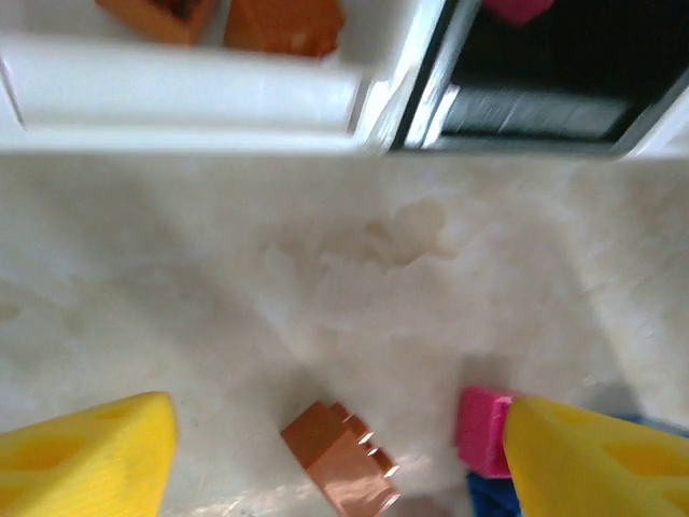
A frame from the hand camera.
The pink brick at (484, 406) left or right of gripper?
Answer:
right
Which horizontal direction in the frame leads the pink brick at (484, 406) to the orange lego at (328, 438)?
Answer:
left
